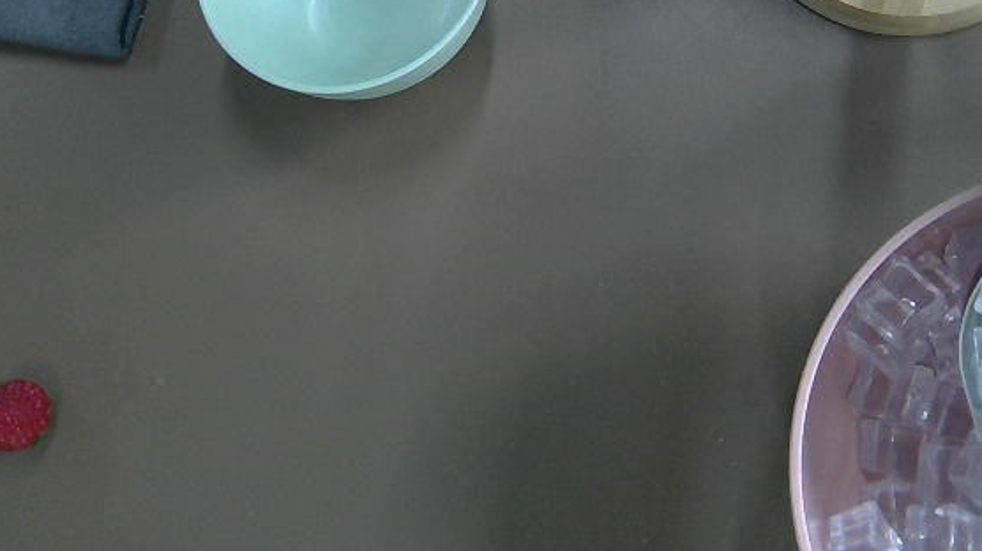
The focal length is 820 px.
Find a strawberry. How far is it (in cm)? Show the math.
Location: (20, 403)
Edge pixels: (21, 380), (21, 449)
Span in pixels = 449 - 380 = 69 px
Real span ≈ 3.0 cm
Depth = focal length × real span / span in pixels = 820 × 3.0 / 69 = 35.7 cm
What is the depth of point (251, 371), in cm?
37.8
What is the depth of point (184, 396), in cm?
37.9
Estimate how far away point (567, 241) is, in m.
0.38
